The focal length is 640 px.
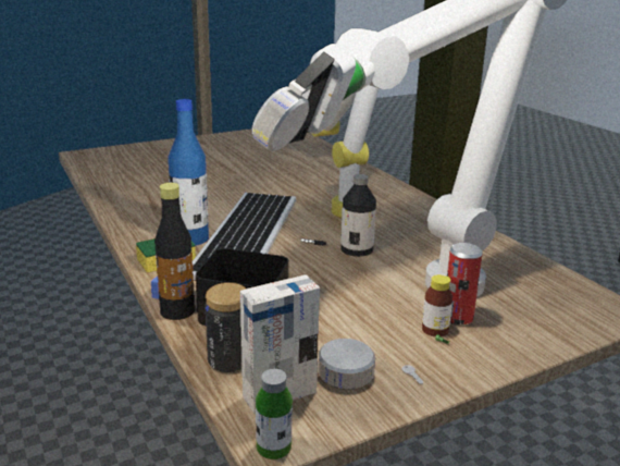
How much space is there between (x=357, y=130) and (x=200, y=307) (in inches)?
21.86

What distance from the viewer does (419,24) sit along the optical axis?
0.994 metres

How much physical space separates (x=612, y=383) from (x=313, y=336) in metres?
1.873

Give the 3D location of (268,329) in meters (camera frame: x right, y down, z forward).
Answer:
(-0.055, 0.125, 0.840)

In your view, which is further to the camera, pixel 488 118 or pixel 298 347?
pixel 488 118

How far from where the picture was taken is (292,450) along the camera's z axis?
0.825m

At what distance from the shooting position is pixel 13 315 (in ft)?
8.780

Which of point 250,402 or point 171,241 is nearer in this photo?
point 250,402

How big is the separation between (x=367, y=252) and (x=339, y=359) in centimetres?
41.4

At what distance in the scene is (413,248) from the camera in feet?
4.459

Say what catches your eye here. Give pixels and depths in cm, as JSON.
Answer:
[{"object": "can", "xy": [280, 119], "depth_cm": 81.6}, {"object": "bottle", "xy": [174, 258], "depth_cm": 104.2}, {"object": "jar", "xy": [224, 327], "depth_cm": 92.6}]

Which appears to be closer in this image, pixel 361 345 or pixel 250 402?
pixel 250 402

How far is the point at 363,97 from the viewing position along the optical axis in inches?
52.48

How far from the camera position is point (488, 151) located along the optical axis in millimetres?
1092

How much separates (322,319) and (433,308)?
19.0 centimetres

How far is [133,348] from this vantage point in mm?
2480

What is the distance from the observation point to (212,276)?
1134mm

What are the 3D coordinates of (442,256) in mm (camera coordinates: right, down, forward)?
(243, 43, 1181)
